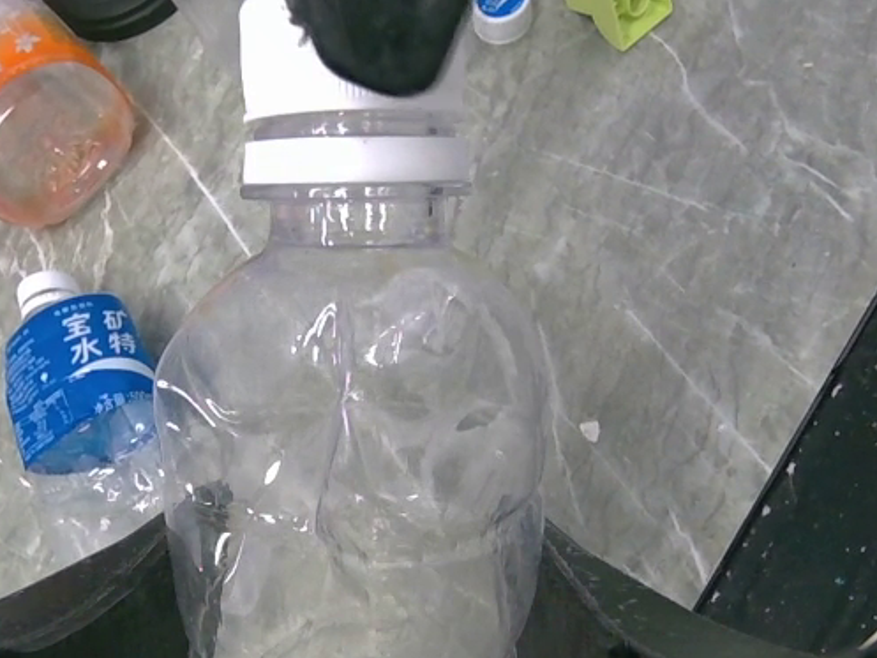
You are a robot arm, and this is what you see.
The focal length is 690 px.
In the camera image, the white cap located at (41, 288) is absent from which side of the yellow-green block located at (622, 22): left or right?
right

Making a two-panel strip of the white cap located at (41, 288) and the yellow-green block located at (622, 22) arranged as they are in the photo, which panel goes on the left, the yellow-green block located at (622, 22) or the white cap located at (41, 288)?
the white cap

